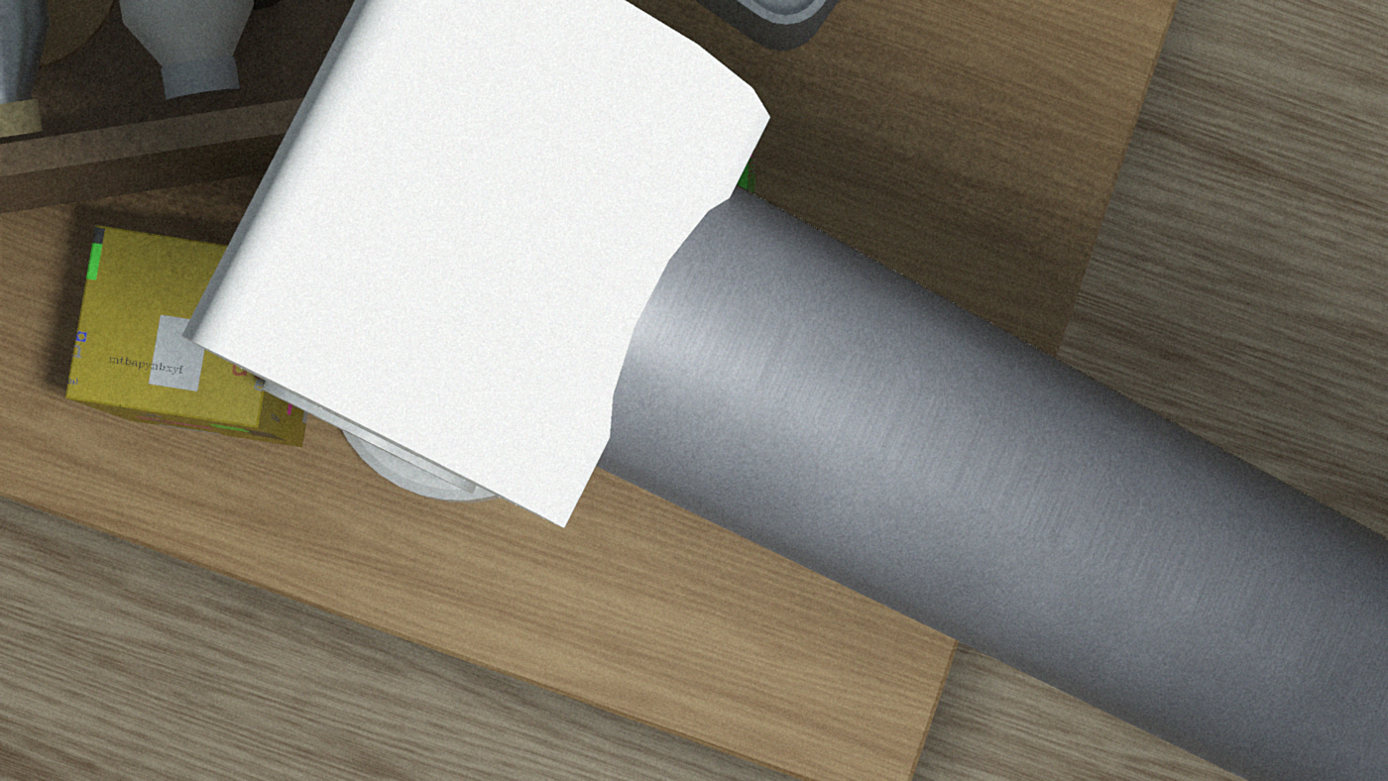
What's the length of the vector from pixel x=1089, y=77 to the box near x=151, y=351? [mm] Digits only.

409

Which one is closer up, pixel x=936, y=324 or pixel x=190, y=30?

pixel x=936, y=324

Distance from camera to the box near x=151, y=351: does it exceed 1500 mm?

No.

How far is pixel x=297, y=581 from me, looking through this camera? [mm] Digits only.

1079

